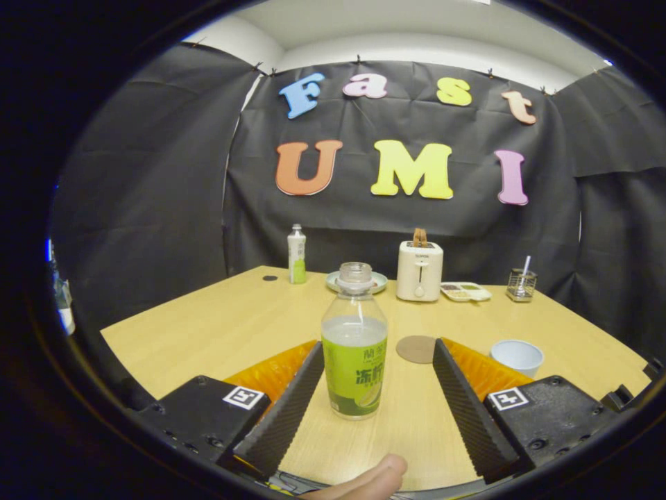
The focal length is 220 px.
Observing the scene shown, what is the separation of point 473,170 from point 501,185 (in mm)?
146

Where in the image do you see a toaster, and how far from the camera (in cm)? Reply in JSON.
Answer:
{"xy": [419, 271], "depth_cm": 53.5}

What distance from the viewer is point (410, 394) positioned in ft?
0.673

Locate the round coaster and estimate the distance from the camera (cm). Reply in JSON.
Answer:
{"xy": [417, 348], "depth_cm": 32.0}

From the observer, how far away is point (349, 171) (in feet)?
2.863

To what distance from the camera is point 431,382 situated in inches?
8.73

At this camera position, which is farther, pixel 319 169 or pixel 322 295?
pixel 319 169

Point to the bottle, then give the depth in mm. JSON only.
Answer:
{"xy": [354, 344], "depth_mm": 146}

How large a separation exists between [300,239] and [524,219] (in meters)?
0.912

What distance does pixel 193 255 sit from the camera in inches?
33.82

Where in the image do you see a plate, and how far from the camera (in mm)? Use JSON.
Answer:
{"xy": [379, 282], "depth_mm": 699}

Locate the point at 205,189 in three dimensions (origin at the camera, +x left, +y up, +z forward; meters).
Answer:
(0.615, 0.311, 0.876)

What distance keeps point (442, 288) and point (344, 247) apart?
0.422 meters

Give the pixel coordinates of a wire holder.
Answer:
(522,285)

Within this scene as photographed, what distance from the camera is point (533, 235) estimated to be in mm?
672

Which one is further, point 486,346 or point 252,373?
point 486,346

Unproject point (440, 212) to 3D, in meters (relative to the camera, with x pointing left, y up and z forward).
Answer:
(-0.411, 0.173, 0.784)

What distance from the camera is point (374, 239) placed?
857mm

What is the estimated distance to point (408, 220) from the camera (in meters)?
0.821

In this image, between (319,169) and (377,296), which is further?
(319,169)

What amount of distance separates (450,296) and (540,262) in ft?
1.959

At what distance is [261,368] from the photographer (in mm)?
104

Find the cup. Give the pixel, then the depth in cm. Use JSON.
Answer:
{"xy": [517, 356], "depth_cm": 15.4}
